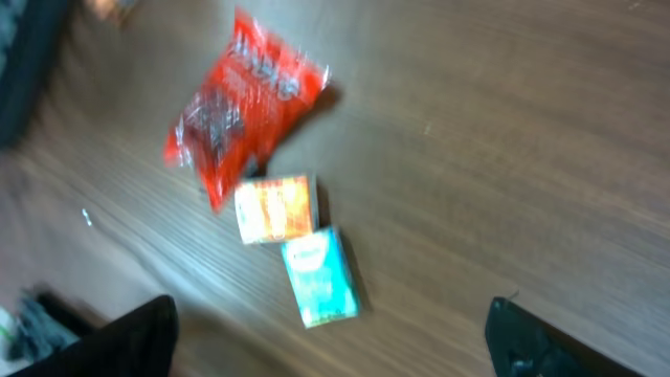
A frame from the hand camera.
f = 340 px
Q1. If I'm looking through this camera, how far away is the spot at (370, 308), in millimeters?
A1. That's 314 millimeters.

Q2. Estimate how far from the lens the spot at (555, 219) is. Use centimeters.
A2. It's about 27.1 centimeters away.

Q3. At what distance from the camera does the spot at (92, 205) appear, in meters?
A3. Depth: 0.402 meters.

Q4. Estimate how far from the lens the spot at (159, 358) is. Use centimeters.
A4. It's 8.6 centimeters away.

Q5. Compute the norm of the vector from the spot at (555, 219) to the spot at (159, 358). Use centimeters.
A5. Around 29.1 centimeters, point to point.

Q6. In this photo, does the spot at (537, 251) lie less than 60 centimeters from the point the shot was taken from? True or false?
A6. true

